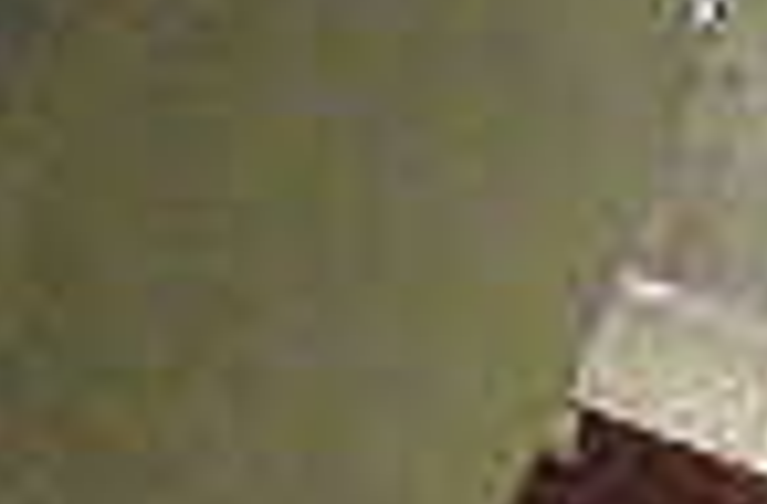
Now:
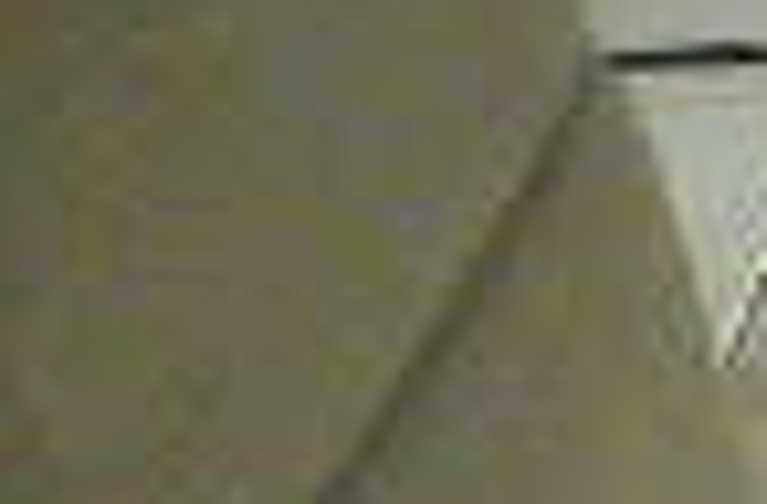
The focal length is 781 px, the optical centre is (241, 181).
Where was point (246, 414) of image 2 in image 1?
out of view
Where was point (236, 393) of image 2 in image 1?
out of view
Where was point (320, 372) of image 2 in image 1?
out of view
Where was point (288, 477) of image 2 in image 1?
out of view
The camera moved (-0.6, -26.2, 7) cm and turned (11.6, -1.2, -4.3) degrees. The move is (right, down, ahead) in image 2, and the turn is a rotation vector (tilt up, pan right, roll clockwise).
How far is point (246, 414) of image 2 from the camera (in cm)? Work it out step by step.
Same point in image 1: out of view, so can't triangulate
Depth by eye ≈ 23.6 cm
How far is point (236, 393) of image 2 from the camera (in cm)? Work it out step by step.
Same point in image 1: out of view, so can't triangulate
Depth by eye ≈ 23.3 cm
